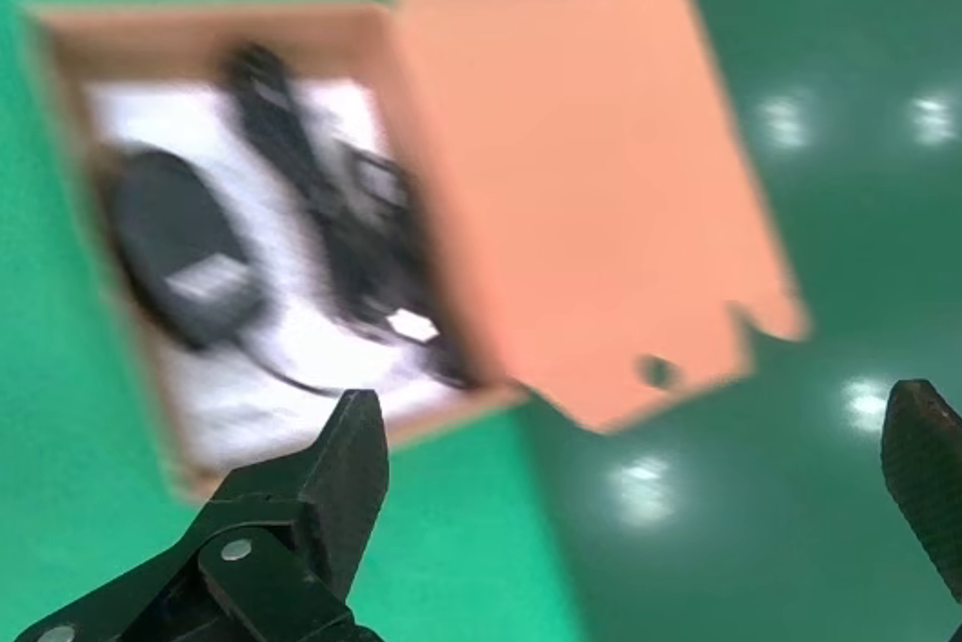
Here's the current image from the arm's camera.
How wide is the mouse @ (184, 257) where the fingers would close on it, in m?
The mouse @ (184, 257): about 0.056 metres.
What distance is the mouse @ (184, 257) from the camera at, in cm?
Around 40.1 centimetres.
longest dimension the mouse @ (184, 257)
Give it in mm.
105 millimetres, roughly.
